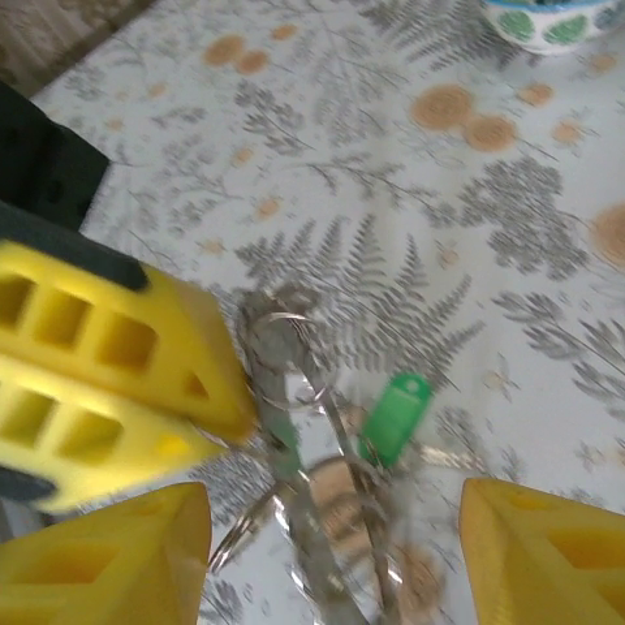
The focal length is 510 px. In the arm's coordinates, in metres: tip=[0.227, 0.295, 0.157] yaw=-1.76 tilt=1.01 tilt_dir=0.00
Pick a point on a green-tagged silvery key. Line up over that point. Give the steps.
Green-tagged silvery key: pixel (393, 414)
Spot straight below the gripper: (432, 565)
Offset right in the image ~ -0.010 m
Offset up in the image ~ 0.065 m
Image right, in the arm's axes = (cos(yaw), sin(yaw)) = (cos(-1.76), sin(-1.76)) = (-0.188, -0.982)
Image up, in the arm's axes = (-sin(yaw), cos(yaw)) = (0.982, -0.188)
Move = offset right * image right + offset up * image up = -0.010 * (-0.188, -0.982) + 0.065 * (0.982, -0.188) = (0.066, -0.002) m
Goal = tip + move = (0.227, 0.295) + (0.066, -0.002) = (0.293, 0.293) m
Length of the move = sqrt(0.066**2 + (-0.002)**2) = 0.066 m
Lined up to begin with (within 0.02 m)? 0.066 >= 0.02, so no
